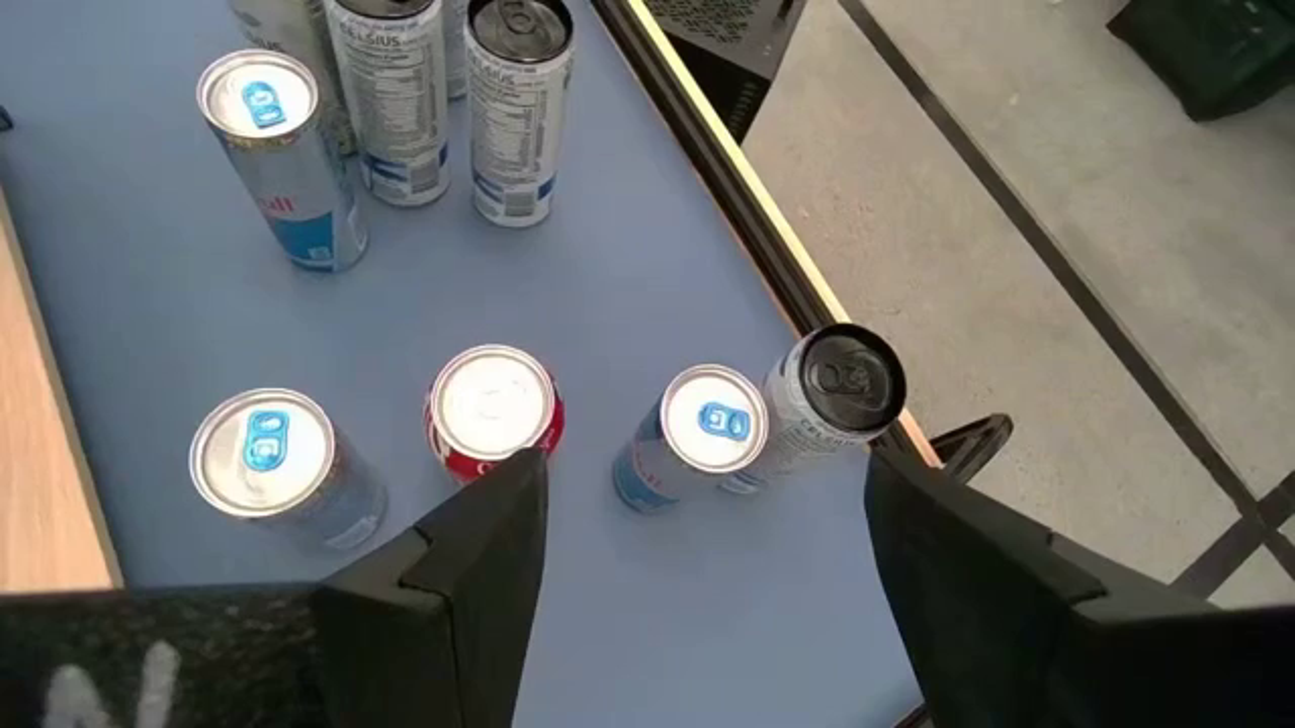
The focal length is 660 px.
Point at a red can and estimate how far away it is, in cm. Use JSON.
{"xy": [492, 407], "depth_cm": 29.3}
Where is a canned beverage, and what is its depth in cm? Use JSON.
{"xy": [257, 92], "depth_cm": 30.9}
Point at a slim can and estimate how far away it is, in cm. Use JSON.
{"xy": [389, 37], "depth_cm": 32.3}
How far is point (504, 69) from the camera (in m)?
0.328
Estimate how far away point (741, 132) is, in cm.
105.9
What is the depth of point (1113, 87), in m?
2.002
